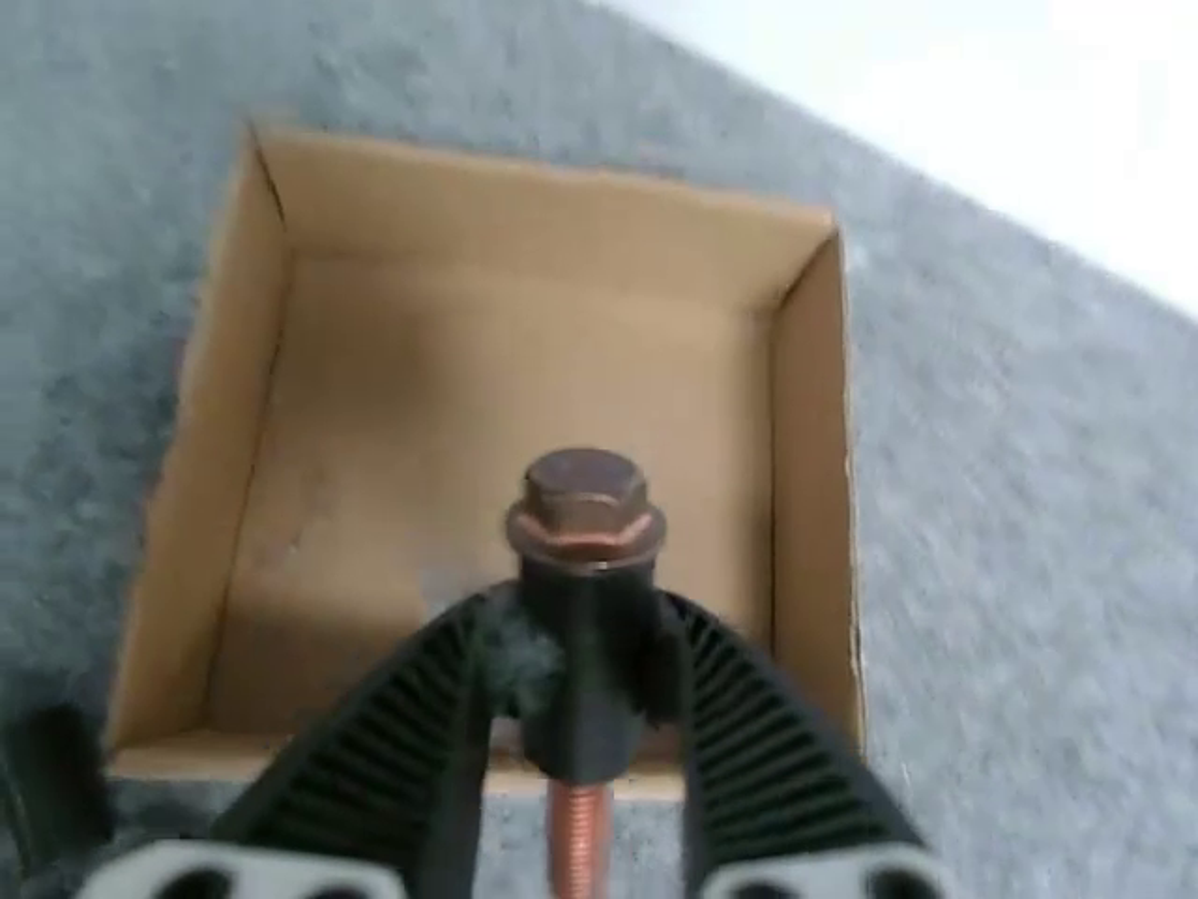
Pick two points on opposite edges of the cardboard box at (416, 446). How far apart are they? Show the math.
Real size ≈ 16.6 cm
Opposite edges: (168, 458), (845, 428)
Apparent size = sqrt((845 - 168)^2 + (458 - 428)^2) = 678 px
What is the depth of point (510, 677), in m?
0.110
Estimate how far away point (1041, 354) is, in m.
0.295
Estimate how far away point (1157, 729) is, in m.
0.257
